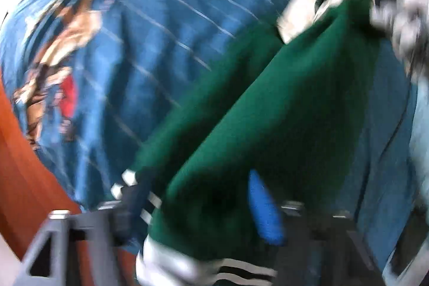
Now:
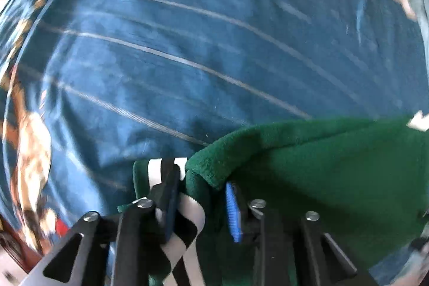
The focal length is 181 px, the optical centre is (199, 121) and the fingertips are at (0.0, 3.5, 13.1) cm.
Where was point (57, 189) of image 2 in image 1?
[84, 53]
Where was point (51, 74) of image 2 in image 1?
out of view
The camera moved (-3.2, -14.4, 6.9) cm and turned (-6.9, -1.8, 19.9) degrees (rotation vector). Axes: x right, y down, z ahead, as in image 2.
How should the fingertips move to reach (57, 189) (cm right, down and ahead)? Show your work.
Match in image 1: (84, 53)
Lens distortion: too large to triangulate
Estimated depth ~ 15.3 cm
Right of the camera ~ -16.7 cm
Down from the camera ~ 8.1 cm
Offset = (right, down, depth) - fingertips = (-16.7, 8.1, 15.3) - (0.0, 3.5, 13.1) = (-16.7, 4.6, 2.2) cm
Between the fingers? no
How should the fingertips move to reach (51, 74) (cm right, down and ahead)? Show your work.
Match in image 1: out of view, so can't triangulate
Estimated depth ~ 16.6 cm
Right of the camera ~ -18.6 cm
Down from the camera ~ -5.8 cm
Offset = (right, down, depth) - fingertips = (-18.6, -5.8, 16.6) - (0.0, 3.5, 13.1) = (-18.6, -9.3, 3.5) cm
Between the fingers? no
